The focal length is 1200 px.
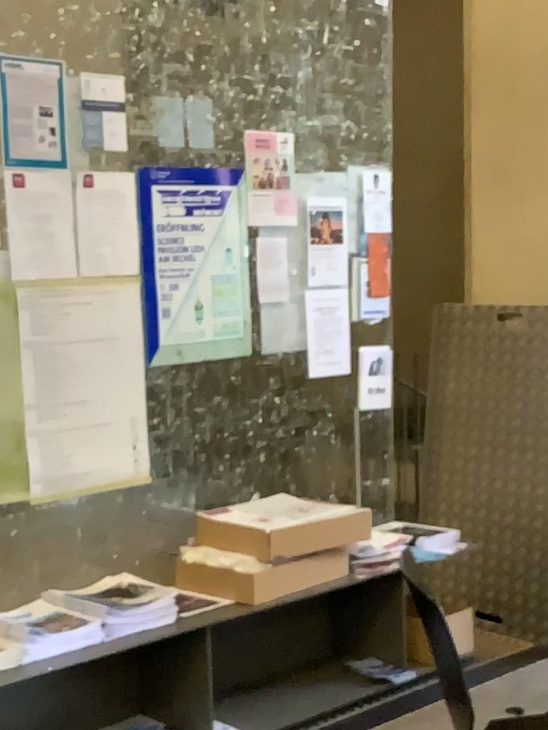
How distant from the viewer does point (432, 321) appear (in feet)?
15.9

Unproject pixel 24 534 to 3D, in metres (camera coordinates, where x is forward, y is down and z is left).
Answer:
(3.39, 0.48, 0.71)

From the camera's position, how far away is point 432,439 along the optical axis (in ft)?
15.8

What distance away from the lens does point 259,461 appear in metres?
4.00

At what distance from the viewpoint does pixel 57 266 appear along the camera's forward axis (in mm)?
3378

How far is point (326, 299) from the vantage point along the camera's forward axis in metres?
4.17

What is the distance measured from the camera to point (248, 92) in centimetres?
388

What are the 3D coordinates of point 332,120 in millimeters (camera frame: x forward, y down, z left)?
(4131, -830, -198)

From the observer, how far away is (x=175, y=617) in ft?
10.9

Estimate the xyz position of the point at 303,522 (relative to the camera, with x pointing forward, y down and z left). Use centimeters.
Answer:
(372, 49, -9)

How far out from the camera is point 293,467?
4.14m

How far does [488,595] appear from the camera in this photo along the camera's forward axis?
442 cm
